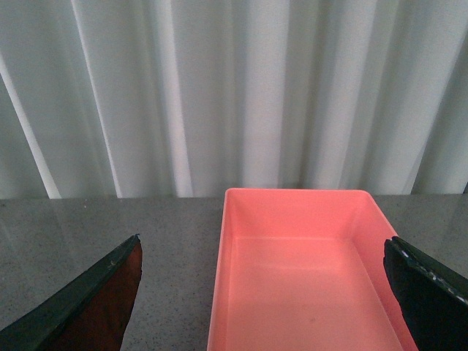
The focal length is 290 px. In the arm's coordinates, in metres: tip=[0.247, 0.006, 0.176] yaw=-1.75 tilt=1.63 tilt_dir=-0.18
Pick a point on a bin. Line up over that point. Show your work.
Bin: at (296, 213)
Where the gripper would land: below the picture
Offset right in the picture ≈ 0.096 m
Offset up in the picture ≈ 0.363 m
Picture right, in the arm's axes = (cos(yaw), sin(yaw)) = (cos(-1.75), sin(-1.75)) = (-0.178, -0.984)
Picture up, in the arm's axes = (-sin(yaw), cos(yaw)) = (0.984, -0.178)
Move = offset right · picture right + offset up · picture up = 0.096 · (-0.178, -0.984) + 0.363 · (0.984, -0.178) = (0.340, -0.159) m
Target = tip + move = (0.247, 0.006) + (0.340, -0.159) = (0.587, -0.153) m
Distance to move = √(0.340² + (-0.159)²) = 0.375 m
Lined up before the move (within 0.02 m)? 0.375 ≥ 0.02, so no
